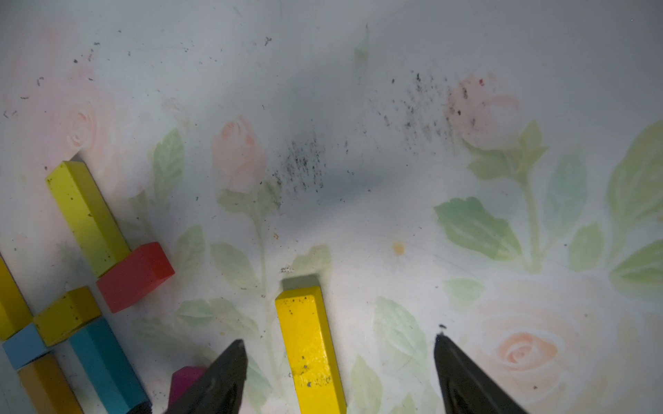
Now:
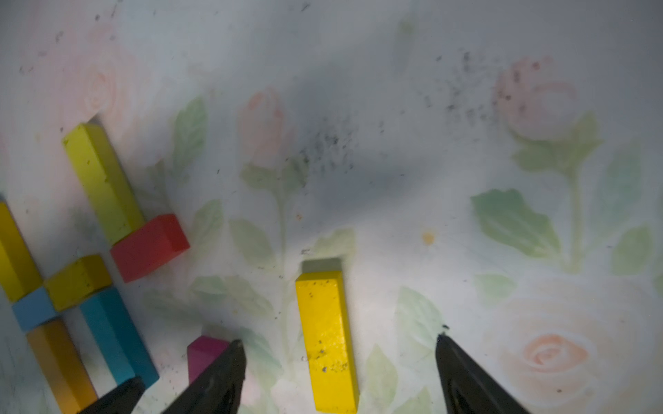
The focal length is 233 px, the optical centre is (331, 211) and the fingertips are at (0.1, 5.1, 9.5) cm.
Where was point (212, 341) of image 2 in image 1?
[194, 369]
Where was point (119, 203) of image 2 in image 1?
[103, 235]
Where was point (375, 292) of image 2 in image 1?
[353, 304]
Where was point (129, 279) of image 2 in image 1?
[117, 309]
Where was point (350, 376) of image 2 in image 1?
[334, 389]
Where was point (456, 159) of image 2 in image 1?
[417, 172]
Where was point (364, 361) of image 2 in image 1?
[349, 372]
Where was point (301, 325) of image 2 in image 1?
[284, 343]
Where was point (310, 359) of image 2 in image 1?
[295, 375]
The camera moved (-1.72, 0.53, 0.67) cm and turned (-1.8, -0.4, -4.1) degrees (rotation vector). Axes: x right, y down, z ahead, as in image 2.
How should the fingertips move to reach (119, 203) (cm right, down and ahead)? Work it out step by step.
Match in image 1: (103, 235)
Lens distortion: small
With the camera's turn undone = (103, 235) rotated by (1.8, 0.4, 4.1) degrees = (106, 211)
Disparity in x = 106 - 119 = -13 px
Pixels from centre = 106 - 331 = -225 px
Depth = (focal length × move right - pixels from centre × move ahead) / disparity = (233 × (-1.72) - (-225) × 0.67) / (-13) = (-400.76 - (-150.75)) / (-13) = -250.01 / (-13) = 19.2 cm
Right of the camera = (x - centre x) × depth / focal length = (119 - 331) × 19.2 / 233 = -17.5 cm
Down from the camera = (y - centre y) × depth / focal length = (203 - 211) × 19.2 / 233 = -0.7 cm
From the fingertips = (right, down, depth) - fingertips = (-17.5, -0.7, 19.2) - (0.1, 5.1, 9.5) = (-17.6, -5.8, 9.7) cm
If I closed now, would that point be between the fingertips? no
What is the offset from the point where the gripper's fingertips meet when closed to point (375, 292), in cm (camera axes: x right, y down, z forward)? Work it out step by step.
Match in image 1: (353, 304)
Lens distortion: small
With the camera's turn undone = (353, 304) rotated by (1.8, 0.4, 4.1) degrees = (348, 297)
Disparity in x = 348 - 375 = -27 px
Pixels from centre = 348 - 331 = 17 px
Depth = (focal length × move right - pixels from centre × move ahead) / disparity = (233 × (-1.72) - 17 × 0.67) / (-27) = (-400.76 - 11.39) / (-27) = -412.15 / (-27) = 15.3 cm
Right of the camera ≈ 2.9 cm
Down from the camera ≈ 4.9 cm
From the fingertips = (right, down, depth) - fingertips = (2.9, 4.9, 15.3) - (0.1, 5.1, 9.5) = (2.8, -0.2, 5.8) cm
If I closed now, would that point be between the fingertips? no
